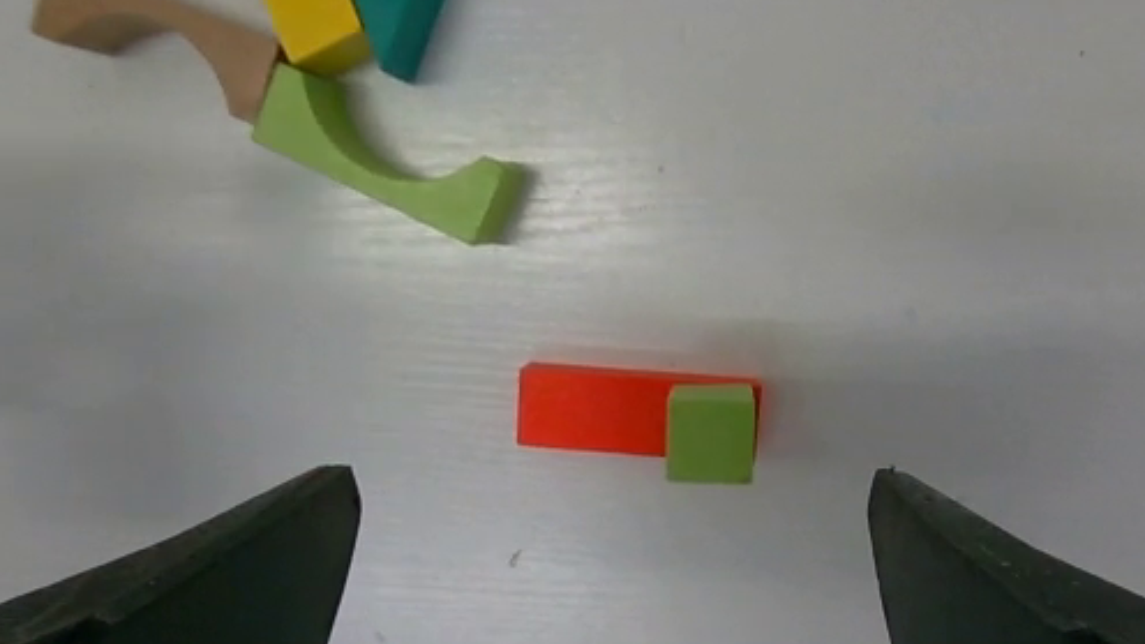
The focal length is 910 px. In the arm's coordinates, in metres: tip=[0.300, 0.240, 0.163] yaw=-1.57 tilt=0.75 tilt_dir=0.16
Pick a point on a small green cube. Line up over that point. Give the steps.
Small green cube: at (712, 416)
Spot straight below the gripper: (683, 395)
Error right in the image ≈ 0.008 m
Error up in the image ≈ -0.006 m
Image right, in the arm's axes = (cos(yaw), sin(yaw)) = (cos(-1.57), sin(-1.57)) = (0.001, -1.000)
Image up, in the arm's axes = (-sin(yaw), cos(yaw)) = (1.000, 0.001)
Move = error right * image right + error up * image up = 0.008 * (0.001, -1.000) + (-0.006) * (1.000, 0.001) = (-0.006, -0.008) m
New position = tip + move = (0.300, 0.240) + (-0.006, -0.008) = (0.294, 0.232) m
Length of the move = sqrt((-0.006)^2 + (-0.008)^2) = 0.010 m
Lined up to begin with (within 0.02 m)? 0.010 < 0.02, so yes
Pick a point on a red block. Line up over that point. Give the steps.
Red block: at (580, 407)
Spot straight below the gripper: (683, 395)
Error right in the image ≈ -0.034 m
Error up in the image ≈ -0.008 m
Image right, in the arm's axes = (cos(yaw), sin(yaw)) = (cos(-1.57), sin(-1.57)) = (0.001, -1.000)
Image up, in the arm's axes = (-sin(yaw), cos(yaw)) = (1.000, 0.001)
Move = error right * image right + error up * image up = -0.034 * (0.001, -1.000) + (-0.008) * (1.000, 0.001) = (-0.008, 0.034) m
New position = tip + move = (0.300, 0.240) + (-0.008, 0.034) = (0.292, 0.274) m
Length of the move = sqrt((-0.008)^2 + 0.034^2) = 0.035 m
Lined up to begin with (within 0.02 m)? 0.035 >= 0.02, so no
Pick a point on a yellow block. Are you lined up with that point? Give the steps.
Yellow block: at (317, 26)
Spot straight below the gripper: (683, 395)
Error right in the image ≈ -0.107 m
Error up in the image ≈ 0.105 m
Image right, in the arm's axes = (cos(yaw), sin(yaw)) = (cos(-1.57), sin(-1.57)) = (0.001, -1.000)
Image up, in the arm's axes = (-sin(yaw), cos(yaw)) = (1.000, 0.001)
Move = error right * image right + error up * image up = -0.107 * (0.001, -1.000) + 0.105 * (1.000, 0.001) = (0.105, 0.107) m
New position = tip + move = (0.300, 0.240) + (0.105, 0.107) = (0.405, 0.347) m
Length of the move = sqrt(0.105^2 + 0.107^2) = 0.150 m
Lined up (within 0.02 m)? 0.150 >= 0.02, so no
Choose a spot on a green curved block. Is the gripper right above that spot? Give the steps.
Green curved block: at (303, 123)
Spot straight below the gripper: (683, 395)
Error right in the image ≈ -0.113 m
Error up in the image ≈ 0.078 m
Image right, in the arm's axes = (cos(yaw), sin(yaw)) = (cos(-1.57), sin(-1.57)) = (0.001, -1.000)
Image up, in the arm's axes = (-sin(yaw), cos(yaw)) = (1.000, 0.001)
Move = error right * image right + error up * image up = -0.113 * (0.001, -1.000) + 0.078 * (1.000, 0.001) = (0.078, 0.113) m
New position = tip + move = (0.300, 0.240) + (0.078, 0.113) = (0.378, 0.353) m
Length of the move = sqrt(0.078^2 + 0.113^2) = 0.137 m
Lined up (within 0.02 m)? 0.137 >= 0.02, so no
